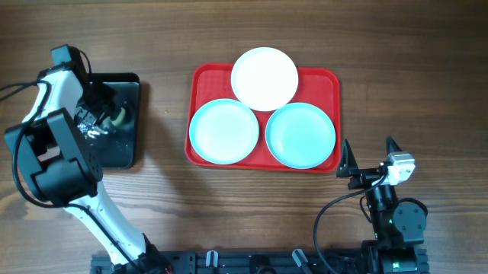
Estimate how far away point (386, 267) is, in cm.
62.6
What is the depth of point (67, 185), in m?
0.522
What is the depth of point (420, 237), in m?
0.576
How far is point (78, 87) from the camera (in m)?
0.669
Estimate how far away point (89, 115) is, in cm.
85.2
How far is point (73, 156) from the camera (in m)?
0.514
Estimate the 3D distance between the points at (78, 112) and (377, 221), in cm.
72.3
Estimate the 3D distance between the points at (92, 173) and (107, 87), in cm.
40.1
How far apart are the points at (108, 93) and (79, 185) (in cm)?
38.7
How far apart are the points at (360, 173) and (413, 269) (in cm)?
19.3
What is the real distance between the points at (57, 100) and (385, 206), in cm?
61.1
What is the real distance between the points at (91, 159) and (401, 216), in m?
0.515
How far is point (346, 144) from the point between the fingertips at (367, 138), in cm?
5.6
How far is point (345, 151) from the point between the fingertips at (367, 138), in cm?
5.7
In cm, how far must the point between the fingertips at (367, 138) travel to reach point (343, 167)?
8.1
